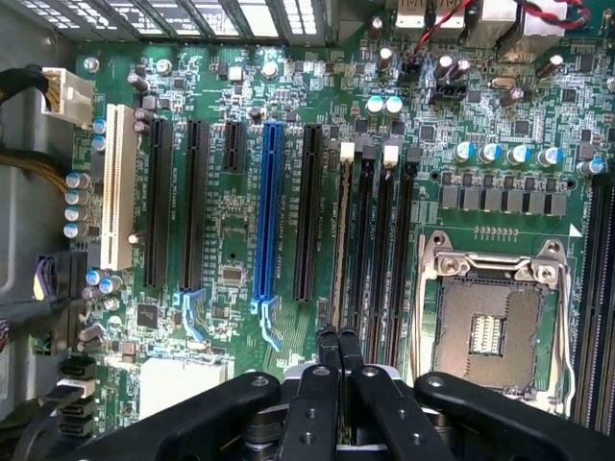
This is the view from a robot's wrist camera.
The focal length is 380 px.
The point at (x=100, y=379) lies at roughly 0.216 m from the camera.
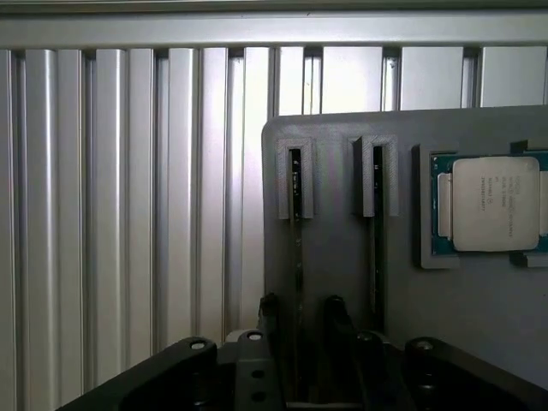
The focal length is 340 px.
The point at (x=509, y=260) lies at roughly 0.161 m from the camera.
